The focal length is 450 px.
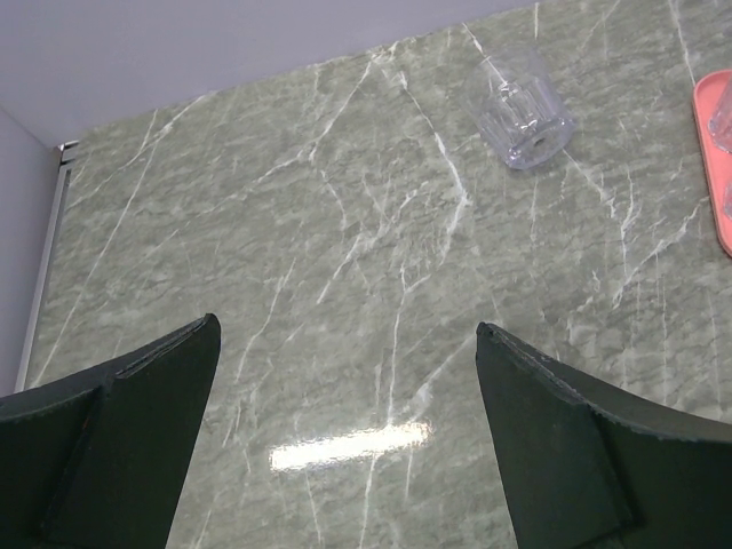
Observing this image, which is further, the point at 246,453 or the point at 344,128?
the point at 344,128

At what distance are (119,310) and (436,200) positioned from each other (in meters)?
0.349

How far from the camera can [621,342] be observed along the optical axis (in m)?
0.358

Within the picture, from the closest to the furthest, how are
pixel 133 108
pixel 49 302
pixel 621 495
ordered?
pixel 621 495 < pixel 49 302 < pixel 133 108

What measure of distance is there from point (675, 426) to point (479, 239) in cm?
36.6

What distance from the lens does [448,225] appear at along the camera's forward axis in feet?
1.427

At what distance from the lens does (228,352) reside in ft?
1.387

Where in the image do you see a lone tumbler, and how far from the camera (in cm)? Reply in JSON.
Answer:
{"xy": [524, 109], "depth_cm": 40.6}

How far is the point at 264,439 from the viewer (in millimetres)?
380

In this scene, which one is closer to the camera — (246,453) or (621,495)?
(621,495)

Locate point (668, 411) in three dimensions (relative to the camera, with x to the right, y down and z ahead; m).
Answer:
(0.054, 0.024, 0.078)

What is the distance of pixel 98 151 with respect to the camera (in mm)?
587

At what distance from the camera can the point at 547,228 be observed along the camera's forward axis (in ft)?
1.358

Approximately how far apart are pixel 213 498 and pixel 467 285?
0.282m

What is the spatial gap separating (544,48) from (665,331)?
0.346 metres

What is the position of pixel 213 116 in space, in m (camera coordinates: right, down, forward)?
(-0.194, -0.207, 0.572)

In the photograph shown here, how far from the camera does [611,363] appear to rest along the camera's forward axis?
1.156ft

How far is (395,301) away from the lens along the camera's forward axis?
16.21 inches
